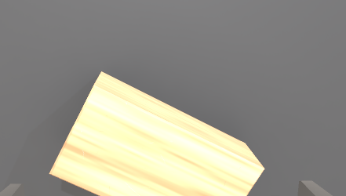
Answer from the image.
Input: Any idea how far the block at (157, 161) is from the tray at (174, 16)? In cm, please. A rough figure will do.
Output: 5 cm
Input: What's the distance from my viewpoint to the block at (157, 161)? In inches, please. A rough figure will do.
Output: 4 in
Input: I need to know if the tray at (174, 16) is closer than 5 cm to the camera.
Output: nope
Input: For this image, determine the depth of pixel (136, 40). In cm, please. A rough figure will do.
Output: 12 cm
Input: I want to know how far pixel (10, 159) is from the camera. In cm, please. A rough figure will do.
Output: 13 cm
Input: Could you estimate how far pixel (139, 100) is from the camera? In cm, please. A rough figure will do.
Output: 12 cm
